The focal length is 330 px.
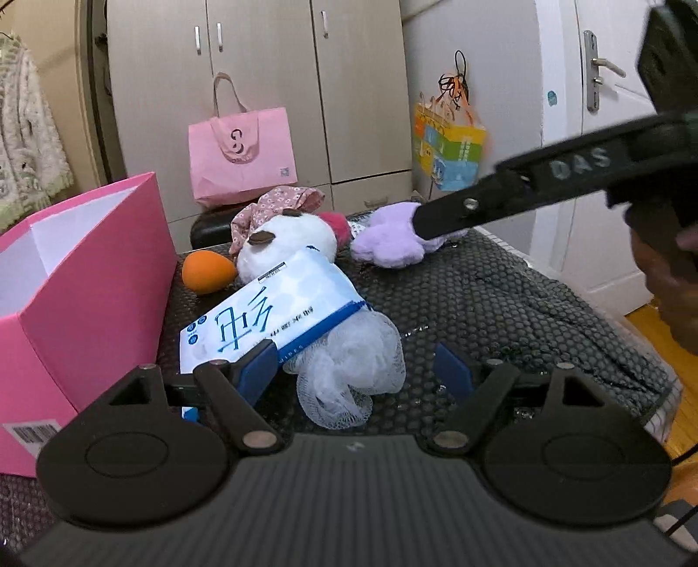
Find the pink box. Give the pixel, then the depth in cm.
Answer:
(83,284), 12.2 cm

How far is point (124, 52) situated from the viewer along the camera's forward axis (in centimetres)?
66.7

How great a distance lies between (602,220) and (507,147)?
388 mm

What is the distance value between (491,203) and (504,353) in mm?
113

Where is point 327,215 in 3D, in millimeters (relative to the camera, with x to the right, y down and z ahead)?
(-23, -51, 304)

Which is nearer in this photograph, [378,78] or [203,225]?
[203,225]

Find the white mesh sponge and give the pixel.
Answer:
(349,371)

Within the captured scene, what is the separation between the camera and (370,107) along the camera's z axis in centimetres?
107.5

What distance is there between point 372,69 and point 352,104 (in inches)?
6.20

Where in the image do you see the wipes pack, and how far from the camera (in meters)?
[271, 316], 0.176 meters

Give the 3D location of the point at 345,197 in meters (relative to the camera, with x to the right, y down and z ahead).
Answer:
(-0.028, -0.271, 1.199)

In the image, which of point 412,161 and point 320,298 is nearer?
point 320,298

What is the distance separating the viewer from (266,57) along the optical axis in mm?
868

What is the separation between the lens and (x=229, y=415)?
0.232 ft

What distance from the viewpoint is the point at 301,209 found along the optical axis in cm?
29.0

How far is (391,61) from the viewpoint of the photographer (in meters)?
1.019

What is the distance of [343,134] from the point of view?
3.568 ft

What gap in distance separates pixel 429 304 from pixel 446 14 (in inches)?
39.62

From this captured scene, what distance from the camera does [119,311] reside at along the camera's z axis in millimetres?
161

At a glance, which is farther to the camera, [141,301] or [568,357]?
[141,301]
